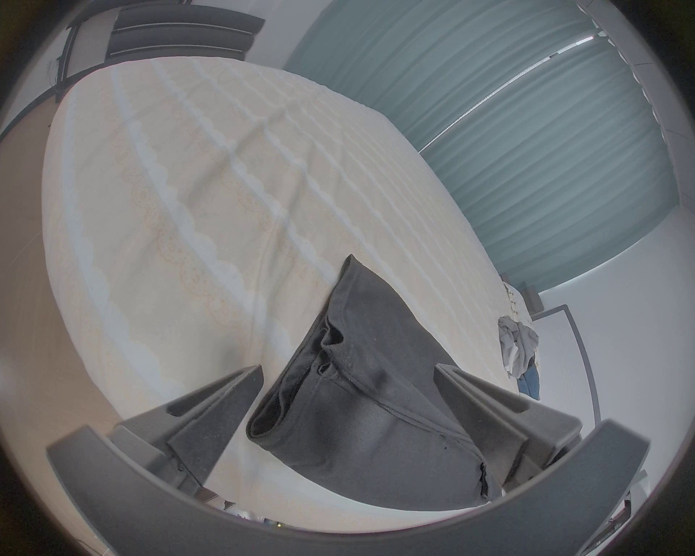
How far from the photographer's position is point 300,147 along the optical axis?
0.740ft

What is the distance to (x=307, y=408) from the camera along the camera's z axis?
0.111m

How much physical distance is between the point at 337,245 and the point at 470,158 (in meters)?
1.597

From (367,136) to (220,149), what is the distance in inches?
17.46

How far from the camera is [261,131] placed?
0.188m

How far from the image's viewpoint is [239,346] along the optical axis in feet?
0.346

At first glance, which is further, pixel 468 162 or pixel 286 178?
pixel 468 162

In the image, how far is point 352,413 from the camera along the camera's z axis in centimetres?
12.0

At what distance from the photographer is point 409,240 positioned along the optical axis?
0.316 meters

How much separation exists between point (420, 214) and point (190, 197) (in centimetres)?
43.0

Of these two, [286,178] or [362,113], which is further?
[362,113]

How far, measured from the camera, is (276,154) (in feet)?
0.631

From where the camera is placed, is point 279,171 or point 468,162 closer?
point 279,171

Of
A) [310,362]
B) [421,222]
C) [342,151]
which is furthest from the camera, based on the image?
[421,222]

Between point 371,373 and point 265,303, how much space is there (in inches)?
4.01

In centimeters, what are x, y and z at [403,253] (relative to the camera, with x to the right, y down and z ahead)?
(8.9, -3.8, 28.3)

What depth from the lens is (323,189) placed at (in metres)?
0.222

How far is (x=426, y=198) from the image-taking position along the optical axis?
52.3 cm

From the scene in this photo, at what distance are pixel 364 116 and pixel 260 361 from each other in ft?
2.727

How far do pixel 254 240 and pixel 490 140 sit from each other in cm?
172.2

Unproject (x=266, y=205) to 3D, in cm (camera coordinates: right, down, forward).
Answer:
(-7.4, -6.7, 15.9)

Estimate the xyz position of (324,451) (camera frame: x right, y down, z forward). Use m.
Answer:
(-0.014, 0.115, 0.097)

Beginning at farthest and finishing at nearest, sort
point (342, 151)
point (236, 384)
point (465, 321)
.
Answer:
point (465, 321) > point (342, 151) > point (236, 384)
